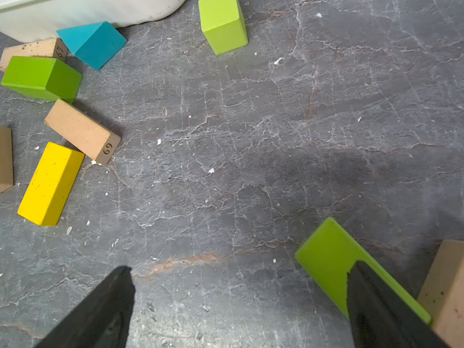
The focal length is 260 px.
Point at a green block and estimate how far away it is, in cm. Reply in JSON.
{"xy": [223, 20], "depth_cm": 19.5}
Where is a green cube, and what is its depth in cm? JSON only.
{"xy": [40, 77], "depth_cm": 23.4}
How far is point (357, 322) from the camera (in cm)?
9.1
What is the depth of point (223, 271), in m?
0.176
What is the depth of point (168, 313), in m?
0.179
